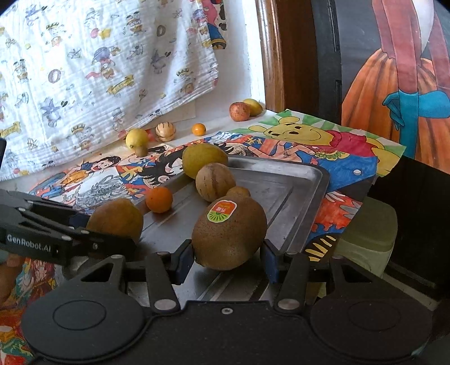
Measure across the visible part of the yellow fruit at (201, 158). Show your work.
True span ≈ 5.7 cm
Opposite edges: (182, 166), (221, 150)
Span in pixels = √((221 - 182)² + (166 - 150)²) = 42 px
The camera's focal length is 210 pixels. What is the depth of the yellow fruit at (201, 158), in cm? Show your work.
Depth = focal length × true span / span in pixels = 210 × 5.7 / 42 = 28.5 cm
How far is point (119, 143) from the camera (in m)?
0.483
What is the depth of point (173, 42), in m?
0.440
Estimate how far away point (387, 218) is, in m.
0.522
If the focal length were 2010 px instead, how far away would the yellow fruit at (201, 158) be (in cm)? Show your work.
Depth = focal length × true span / span in pixels = 2010 × 5.7 / 42 = 272.8 cm
